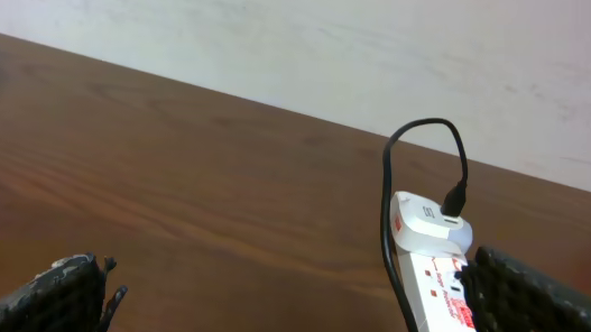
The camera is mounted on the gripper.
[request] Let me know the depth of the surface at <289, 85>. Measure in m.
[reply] I'd say 0.605 m.
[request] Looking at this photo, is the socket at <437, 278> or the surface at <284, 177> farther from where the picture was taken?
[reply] The surface at <284, 177> sits farther back.
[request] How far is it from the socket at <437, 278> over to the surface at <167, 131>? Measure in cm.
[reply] Close to 35.4 cm.
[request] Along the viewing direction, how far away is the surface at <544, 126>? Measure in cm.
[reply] Depth: 59.6 cm.
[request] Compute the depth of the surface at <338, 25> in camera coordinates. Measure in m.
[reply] 0.547 m, roughly.
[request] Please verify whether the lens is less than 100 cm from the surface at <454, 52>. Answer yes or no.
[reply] Yes.
